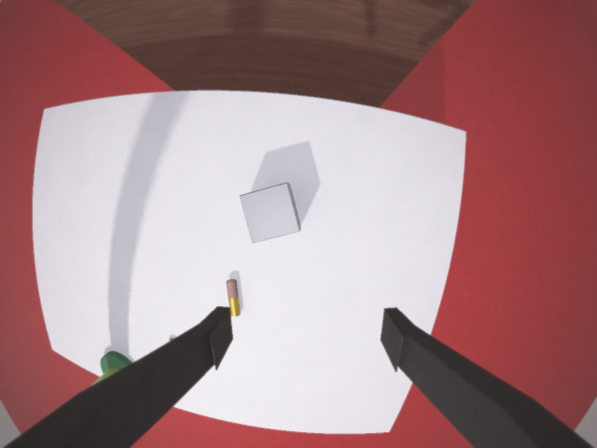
Query: From the camera, how far is the cube seen at 270,213 in m?
Result: Maybe 0.273 m.
Query: I'd like the distance from the camera to the battery seen at 233,297. (in m)
Result: Around 0.326 m.
Query: Guess how far the spot at pixel 496,54 is from the lens. (in m)
Result: I'd say 0.916 m.
Query: What's the camera depth reading for the spot at pixel 72,312 in m?
Result: Depth: 0.354 m.
Query: Camera distance of the spot at pixel 141,186 in m?
Result: I'd say 0.326 m.
Query: distance from camera to the spot at pixel 497,305 in m?
Result: Close to 1.064 m.
Query: What is the distance between the cube seen at 270,213 and the battery seen at 233,297, measured point to point in m?
Result: approx 0.132 m
Query: What is the depth value of the spot at pixel 278,17 in m?
Result: About 0.413 m.
